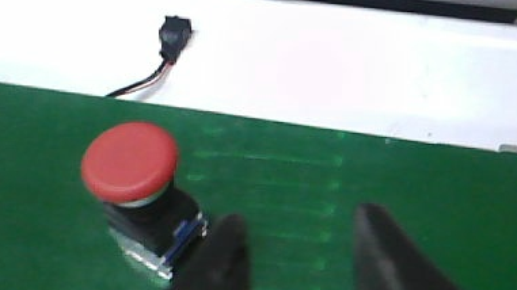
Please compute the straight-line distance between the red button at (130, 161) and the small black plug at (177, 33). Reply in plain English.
Straight line: 24.5 cm.
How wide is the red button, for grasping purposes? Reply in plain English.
Maybe 3.7 cm.
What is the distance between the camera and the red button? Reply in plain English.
Around 26.0 cm.
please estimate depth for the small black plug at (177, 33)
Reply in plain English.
49.6 cm.
